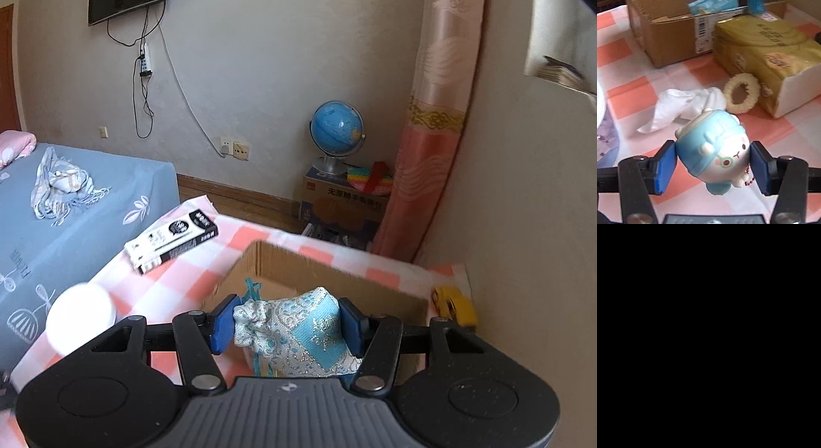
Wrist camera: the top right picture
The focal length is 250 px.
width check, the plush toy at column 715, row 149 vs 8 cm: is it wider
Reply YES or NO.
NO.
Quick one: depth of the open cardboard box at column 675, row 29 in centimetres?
30.9 cm.
